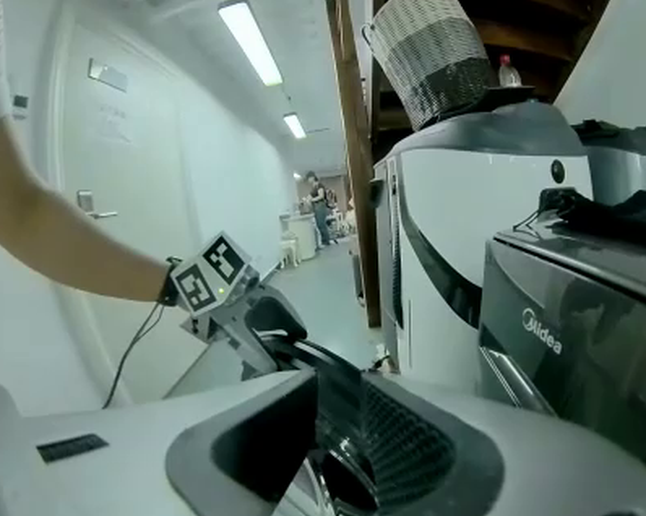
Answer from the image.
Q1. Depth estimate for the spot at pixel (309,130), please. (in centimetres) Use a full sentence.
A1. The distance from the camera to the spot at pixel (309,130) is 419.2 cm.

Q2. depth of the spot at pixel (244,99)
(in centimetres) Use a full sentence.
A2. From the lens, the spot at pixel (244,99) is about 283.6 cm away.

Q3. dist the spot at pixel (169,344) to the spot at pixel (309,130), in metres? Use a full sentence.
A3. Measured point to point, the spot at pixel (169,344) and the spot at pixel (309,130) are 4.108 m apart.

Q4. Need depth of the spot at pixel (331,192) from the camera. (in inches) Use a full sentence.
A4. The spot at pixel (331,192) is at a depth of 177.9 in.

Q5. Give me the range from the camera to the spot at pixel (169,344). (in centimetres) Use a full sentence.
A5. The spot at pixel (169,344) appears at a camera distance of 131.4 cm.

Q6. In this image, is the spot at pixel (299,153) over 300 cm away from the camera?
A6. yep

